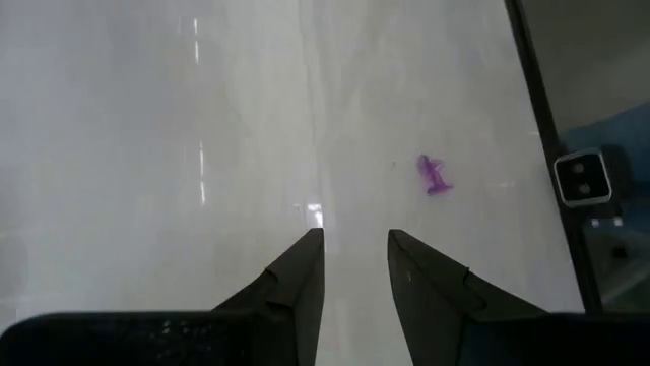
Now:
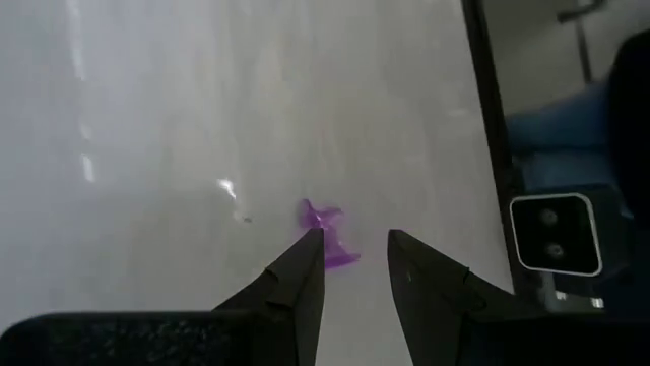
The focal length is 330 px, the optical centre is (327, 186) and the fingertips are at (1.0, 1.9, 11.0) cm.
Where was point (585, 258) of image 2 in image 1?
[601, 188]
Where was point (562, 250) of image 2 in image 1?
[588, 187]
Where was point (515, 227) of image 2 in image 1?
[558, 178]
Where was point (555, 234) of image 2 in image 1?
[582, 177]
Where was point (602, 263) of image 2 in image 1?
[612, 190]
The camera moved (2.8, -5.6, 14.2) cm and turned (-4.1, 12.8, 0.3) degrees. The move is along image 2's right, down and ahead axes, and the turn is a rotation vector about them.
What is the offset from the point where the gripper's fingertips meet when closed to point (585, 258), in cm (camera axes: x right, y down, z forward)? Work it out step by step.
In image 1: (601, 188)
Lens distortion: small
Corrected for the turn = (601, 188) rotated by (4.1, -12.8, -0.3) degrees = (495, 165)
Shift in y = 165 - 258 = -93 px
Pixels from centre = 165 - 186 = -21 px
Depth = (focal length * move down - pixels from centre * move ahead) / shift = (330 * (-5.6) - (-21) * 14.2) / (-93) = (-1848 - (-298.2)) / (-93) = -1549.8 / (-93) = 16.7 cm
Right of the camera: about 13.2 cm
Down from the camera: about 3.7 cm
From the fingertips = (right, down, depth) - fingertips = (13.2, 3.7, 16.7) - (1.0, 1.9, 11.0) = (12.2, 1.8, 5.7) cm
Would closing now pinch that exact spot? no
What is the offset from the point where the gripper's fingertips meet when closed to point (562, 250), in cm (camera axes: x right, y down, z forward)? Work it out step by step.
In image 1: (588, 187)
Lens distortion: small
Corrected for the turn = (588, 187) rotated by (4.1, -12.8, -0.3) degrees = (485, 164)
Shift in y = 164 - 250 = -86 px
Pixels from centre = 164 - 186 = -22 px
Depth = (focal length * move down - pixels from centre * move ahead) / shift = (330 * (-5.6) - (-22) * 14.2) / (-86) = (-1848 - (-312.4)) / (-86) = -1535.6 / (-86) = 17.9 cm
Right of the camera: about 12.9 cm
Down from the camera: about 3.5 cm
From the fingertips = (right, down, depth) - fingertips = (12.9, 3.5, 17.9) - (1.0, 1.9, 11.0) = (11.9, 1.6, 6.9) cm
Would closing now pinch that exact spot? no
